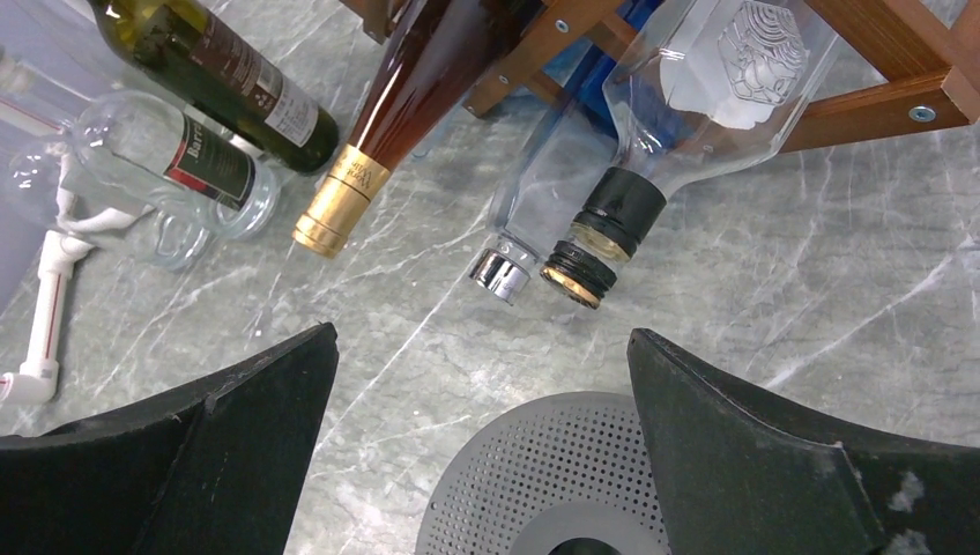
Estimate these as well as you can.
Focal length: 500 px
Question for the scene: gripper goes 3 cm ahead in its facing direction — is the rack at pixel (923, 52) still beyond it? Write 1 for yes and 0 for no.
Answer:
1
Robot, how far forward along the approach axis is the wine bottle at pixel (164, 35) from your fingertips? Reply in plain English.
Answer:
Depth-wise, along the approach, the wine bottle at pixel (164, 35) lies in front of the fingers by 29.8 cm.
teleop check: sideways distance from claw to the wine bottle at pixel (164, 35)? Reply in plain English.
Answer:
Compared with the fingertips, the wine bottle at pixel (164, 35) sits off to the side by 24.9 cm to the left.
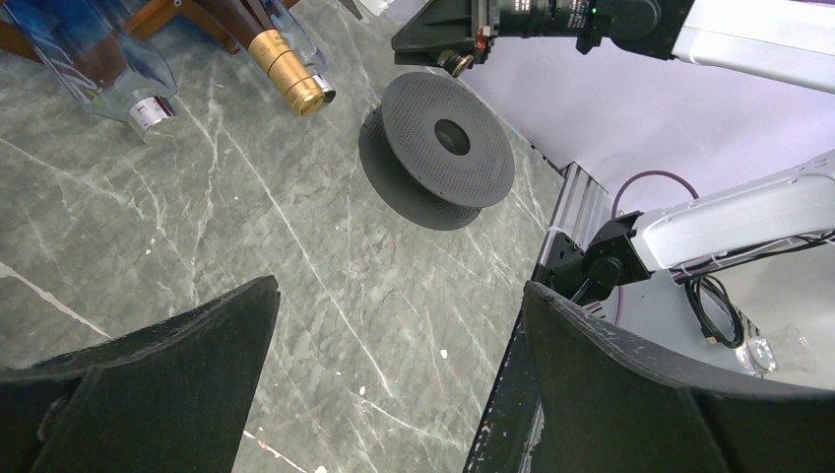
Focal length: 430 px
Question for the scene: gripper goes 10 cm ahead in its facing direction — is the bottle at pixel (111, 69) still beyond it? Write 1 for yes and 0 for no.
Answer:
1
teleop check: sideways distance from claw to the bottle at pixel (111, 69)? Reply in plain English.
Answer:
Compared with the fingertips, the bottle at pixel (111, 69) sits off to the side by 22.9 cm to the left.
